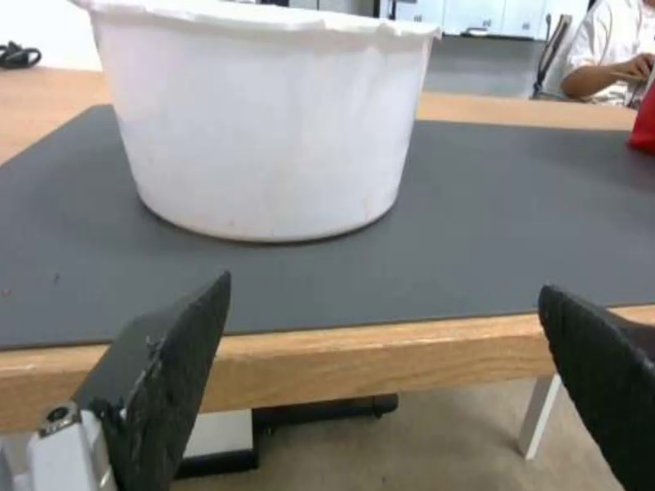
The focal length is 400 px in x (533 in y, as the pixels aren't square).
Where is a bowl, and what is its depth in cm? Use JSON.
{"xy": [262, 123], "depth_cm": 21.3}
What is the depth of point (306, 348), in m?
0.19
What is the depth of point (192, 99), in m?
0.21
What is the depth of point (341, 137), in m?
0.23
